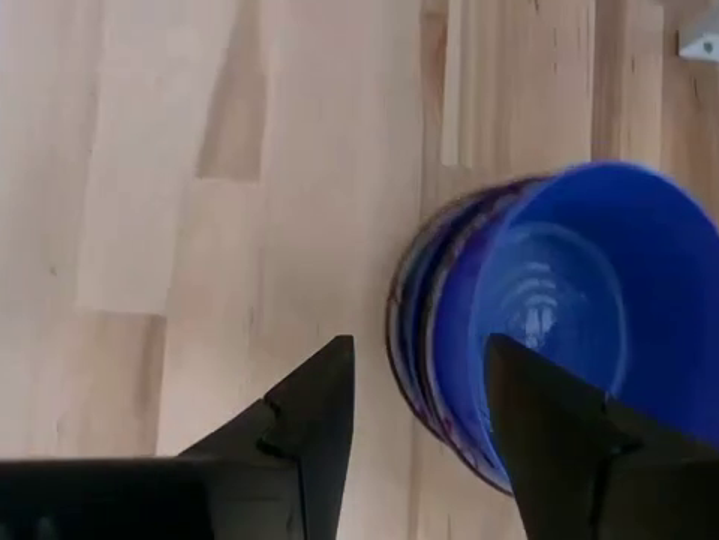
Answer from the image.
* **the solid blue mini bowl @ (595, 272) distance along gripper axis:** 10 centimeters
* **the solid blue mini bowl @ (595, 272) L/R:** right
